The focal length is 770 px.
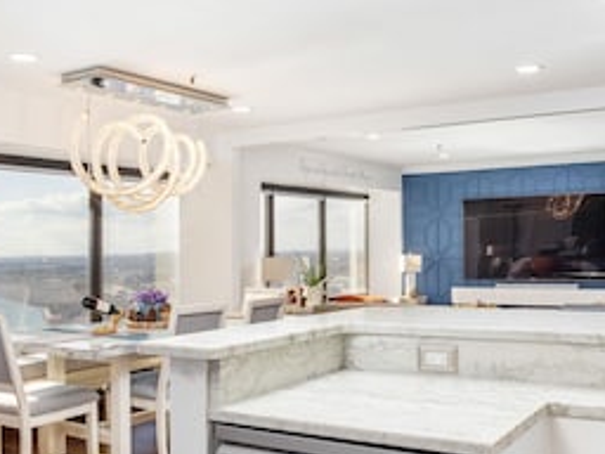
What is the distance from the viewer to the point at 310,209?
9050 mm

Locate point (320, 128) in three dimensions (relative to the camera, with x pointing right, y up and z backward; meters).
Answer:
(0.15, 0.82, -6.47)

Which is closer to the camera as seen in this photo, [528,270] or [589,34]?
[589,34]

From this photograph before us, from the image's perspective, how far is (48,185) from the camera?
598 centimetres

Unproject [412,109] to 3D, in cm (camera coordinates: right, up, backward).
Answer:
(85, 90, -595)

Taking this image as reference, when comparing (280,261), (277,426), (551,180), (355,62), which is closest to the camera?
(277,426)

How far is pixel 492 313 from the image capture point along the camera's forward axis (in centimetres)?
233

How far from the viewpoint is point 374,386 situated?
1949 millimetres

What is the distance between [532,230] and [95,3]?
24.1 feet

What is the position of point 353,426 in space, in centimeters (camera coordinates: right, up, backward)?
(10, -40, -154)

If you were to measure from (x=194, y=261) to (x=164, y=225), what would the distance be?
16.1 inches

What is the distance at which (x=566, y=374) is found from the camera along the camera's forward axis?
194 centimetres

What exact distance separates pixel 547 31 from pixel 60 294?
4.06 meters

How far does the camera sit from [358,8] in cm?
348

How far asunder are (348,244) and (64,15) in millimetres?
6820

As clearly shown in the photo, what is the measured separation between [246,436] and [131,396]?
111 inches

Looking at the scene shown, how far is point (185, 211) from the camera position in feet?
21.9

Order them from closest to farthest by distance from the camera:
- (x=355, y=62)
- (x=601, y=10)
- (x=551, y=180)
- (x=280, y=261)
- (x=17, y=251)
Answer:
(x=601, y=10)
(x=355, y=62)
(x=17, y=251)
(x=280, y=261)
(x=551, y=180)

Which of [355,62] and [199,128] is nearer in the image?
[355,62]

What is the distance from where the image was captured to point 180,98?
469cm

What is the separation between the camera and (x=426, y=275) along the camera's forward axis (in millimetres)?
10434

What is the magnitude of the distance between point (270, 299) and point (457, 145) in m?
4.22

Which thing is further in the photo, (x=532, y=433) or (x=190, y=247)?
(x=190, y=247)
